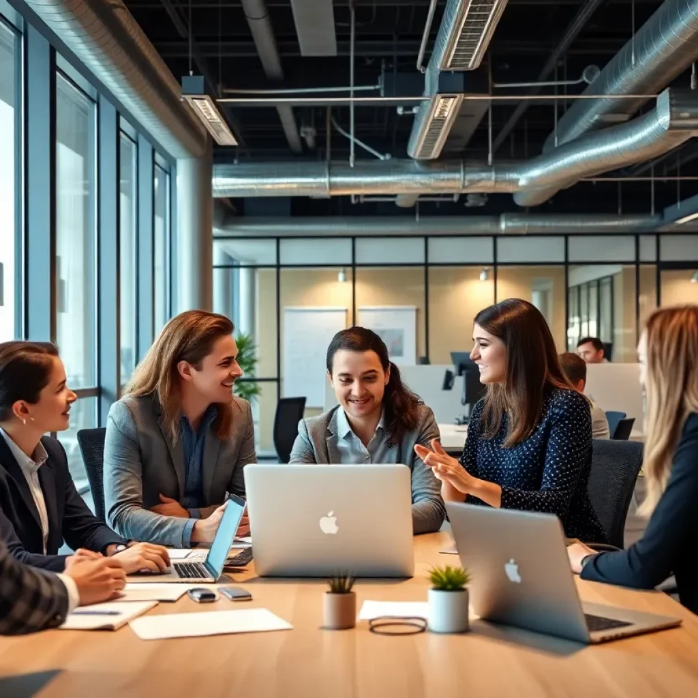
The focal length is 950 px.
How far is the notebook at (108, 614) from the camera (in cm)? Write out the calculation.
Edges: (60, 628), (157, 603)
Actual size ~ 21.3 cm
Size in pixels = sqrt((157 - 60)**2 + (628 - 603)**2) = 100 px
Depth = focal length * actual size / size in pixels = 950 * 21.3 / 100 = 202.3 cm
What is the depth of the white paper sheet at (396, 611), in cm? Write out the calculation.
Edges: (359, 610), (427, 610)
Actual size ~ 14.8 cm
Size in pixels = 427 - 359 = 68 px
Depth = focal length * actual size / size in pixels = 950 * 14.8 / 68 = 206.8 cm
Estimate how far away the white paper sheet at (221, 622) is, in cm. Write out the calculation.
Edges: (132, 629), (281, 618)
Actual size ~ 30.9 cm
Size in pixels = sqrt((281 - 132)**2 + (629 - 618)**2) = 149 px
Depth = focal length * actual size / size in pixels = 950 * 30.9 / 149 = 197.0 cm
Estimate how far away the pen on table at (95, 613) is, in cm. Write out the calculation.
Edges: (72, 612), (120, 613)
Actual size ~ 10.5 cm
Size in pixels = sqrt((120 - 72)**2 + (613 - 612)**2) = 48 px
Depth = focal length * actual size / size in pixels = 950 * 10.5 / 48 = 207.8 cm
